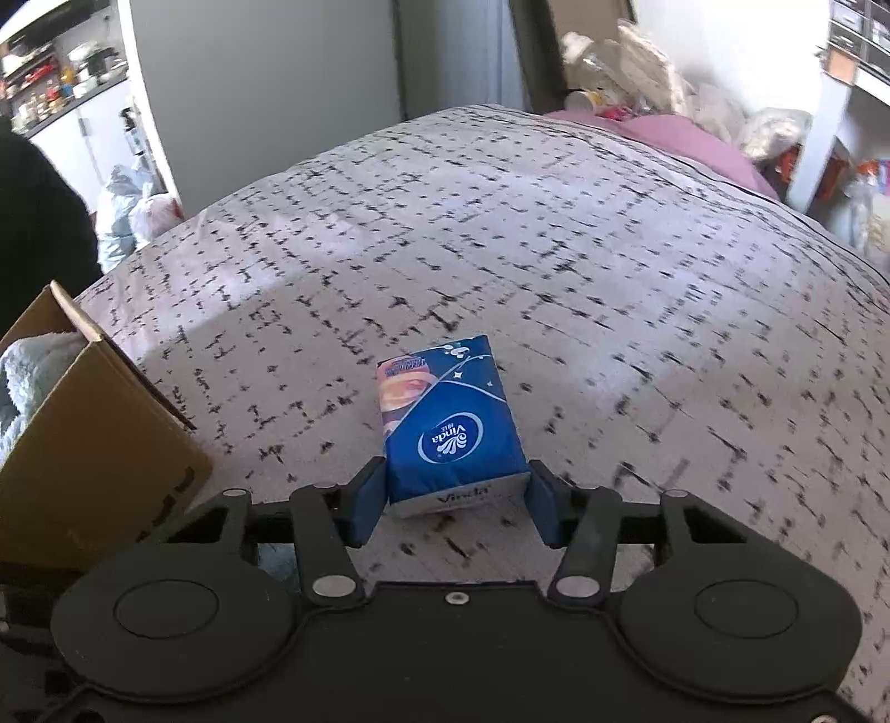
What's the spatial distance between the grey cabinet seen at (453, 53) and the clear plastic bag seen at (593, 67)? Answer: 77.0 centimeters
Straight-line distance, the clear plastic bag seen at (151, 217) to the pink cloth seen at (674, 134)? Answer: 140.0 centimeters
